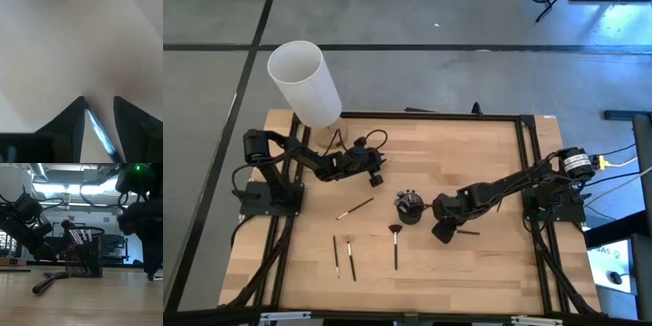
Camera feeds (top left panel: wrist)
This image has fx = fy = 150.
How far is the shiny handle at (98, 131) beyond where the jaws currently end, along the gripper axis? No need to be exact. The shiny handle at (98, 131) lies ahead of the gripper tips, along the gripper axis, by 1 cm.
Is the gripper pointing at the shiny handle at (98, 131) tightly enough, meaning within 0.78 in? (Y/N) N
